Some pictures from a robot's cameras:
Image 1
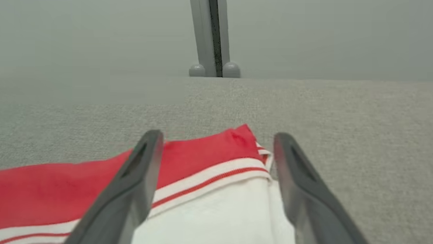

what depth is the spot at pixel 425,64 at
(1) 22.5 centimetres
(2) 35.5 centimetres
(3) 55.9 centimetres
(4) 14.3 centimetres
3
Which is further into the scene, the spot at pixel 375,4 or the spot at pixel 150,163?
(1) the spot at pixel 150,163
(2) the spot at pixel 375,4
2
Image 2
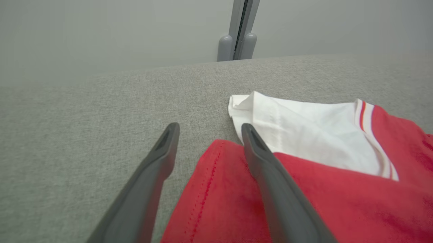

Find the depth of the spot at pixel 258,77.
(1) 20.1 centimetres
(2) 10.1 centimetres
1
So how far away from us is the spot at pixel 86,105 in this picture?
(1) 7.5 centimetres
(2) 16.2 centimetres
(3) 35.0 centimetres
2
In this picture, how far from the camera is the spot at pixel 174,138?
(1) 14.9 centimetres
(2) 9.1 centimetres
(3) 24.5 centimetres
2
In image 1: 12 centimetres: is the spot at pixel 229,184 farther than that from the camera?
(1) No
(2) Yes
2
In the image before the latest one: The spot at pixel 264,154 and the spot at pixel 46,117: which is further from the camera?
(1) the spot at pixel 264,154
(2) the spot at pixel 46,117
2
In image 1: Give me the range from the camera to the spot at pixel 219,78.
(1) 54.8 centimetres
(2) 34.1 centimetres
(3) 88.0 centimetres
2
